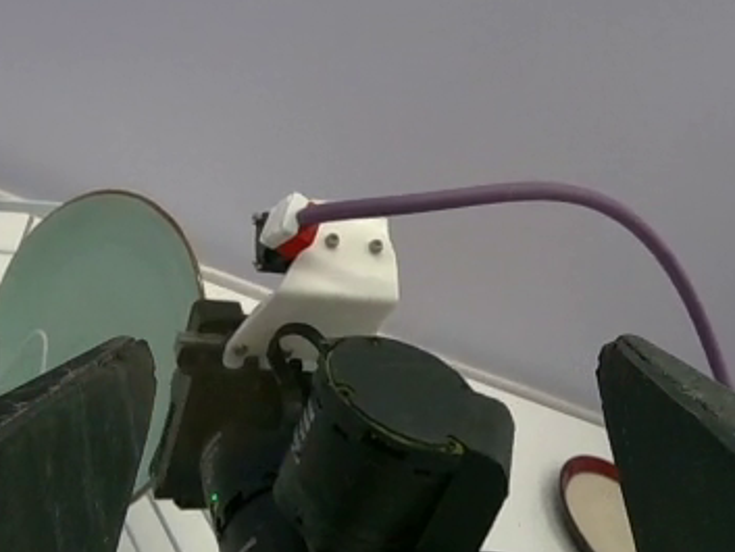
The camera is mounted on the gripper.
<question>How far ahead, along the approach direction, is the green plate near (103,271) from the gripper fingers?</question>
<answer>22.4 centimeters</answer>
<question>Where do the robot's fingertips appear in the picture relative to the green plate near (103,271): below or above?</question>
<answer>Below</answer>
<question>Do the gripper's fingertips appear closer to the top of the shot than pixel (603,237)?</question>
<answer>No</answer>
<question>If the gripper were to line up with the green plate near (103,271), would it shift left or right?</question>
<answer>Left</answer>
